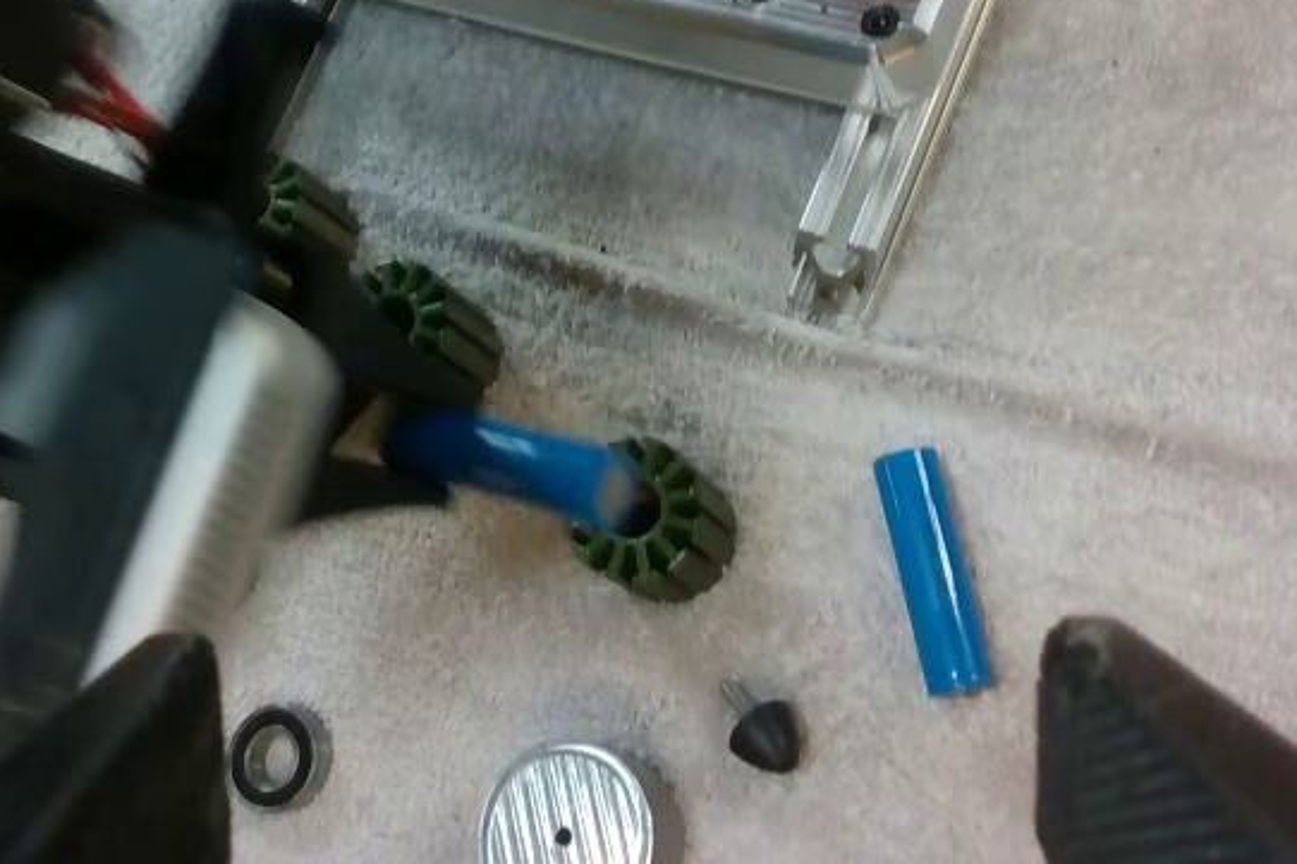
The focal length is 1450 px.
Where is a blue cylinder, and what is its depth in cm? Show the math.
Position in the image: (917, 503)
Edges: (903, 451), (964, 692)
Size in pixels = √((964 - 903)² + (692 - 451)²) = 249 px
True size ≈ 6.5 cm
Distance = focal length · true size / size in pixels = 1450 · 6.5 / 249 = 37.9 cm
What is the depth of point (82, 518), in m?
0.223
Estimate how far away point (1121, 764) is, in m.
0.094
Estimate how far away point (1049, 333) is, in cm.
41.2
